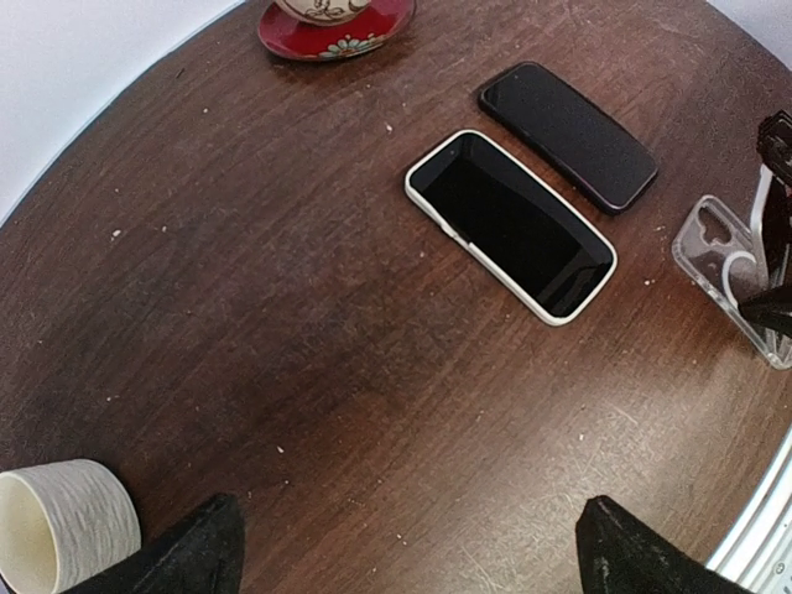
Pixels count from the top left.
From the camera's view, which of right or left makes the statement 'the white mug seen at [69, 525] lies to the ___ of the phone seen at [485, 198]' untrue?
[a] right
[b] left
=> [a]
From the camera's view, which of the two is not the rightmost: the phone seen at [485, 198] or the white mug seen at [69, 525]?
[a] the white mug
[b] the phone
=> [a]
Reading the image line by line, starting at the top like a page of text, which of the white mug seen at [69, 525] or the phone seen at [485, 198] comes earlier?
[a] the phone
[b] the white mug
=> [a]
